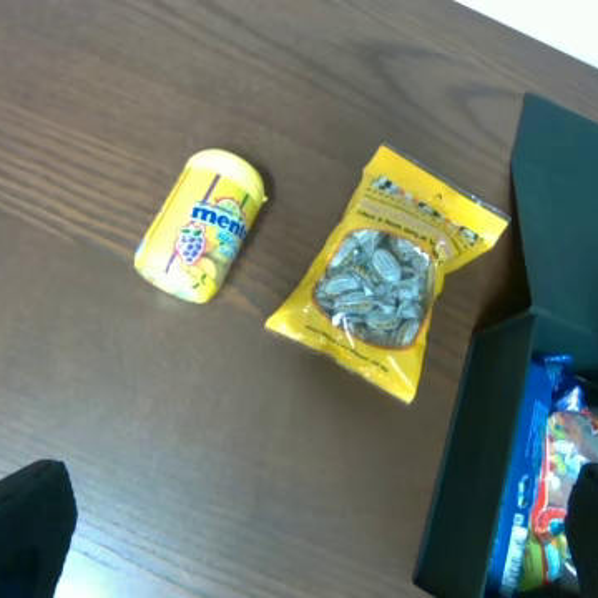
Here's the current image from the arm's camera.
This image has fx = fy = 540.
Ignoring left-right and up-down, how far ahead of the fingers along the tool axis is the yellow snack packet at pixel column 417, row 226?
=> Roughly 30.0 centimetres
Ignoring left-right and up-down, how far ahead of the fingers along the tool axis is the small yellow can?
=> Roughly 24.9 centimetres
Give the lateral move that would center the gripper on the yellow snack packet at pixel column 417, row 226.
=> Right by 7.2 centimetres
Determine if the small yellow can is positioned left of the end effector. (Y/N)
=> Y
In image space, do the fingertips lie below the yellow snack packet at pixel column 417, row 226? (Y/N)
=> Y
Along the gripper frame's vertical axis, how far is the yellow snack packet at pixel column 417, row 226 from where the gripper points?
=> Down by 5.1 centimetres
